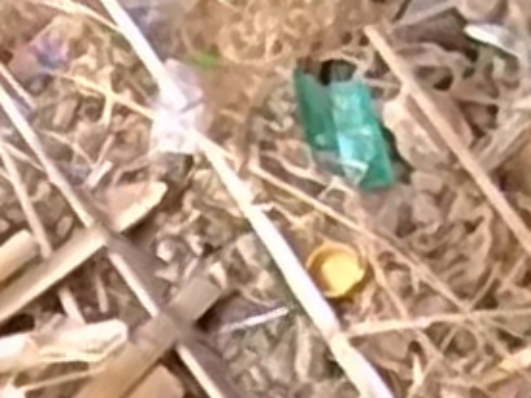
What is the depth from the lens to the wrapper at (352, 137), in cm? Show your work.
Edges: (298, 69), (391, 186)
True span across the view: about 11.4 cm
Span in the image = sqrt((391 - 298)^2 + (186 - 69)^2) = 149 px
Focal length: about 1400 px
Distance from the camera = focal length * true span / span in the image = 1400 * 11.4 / 149 = 107.1 cm
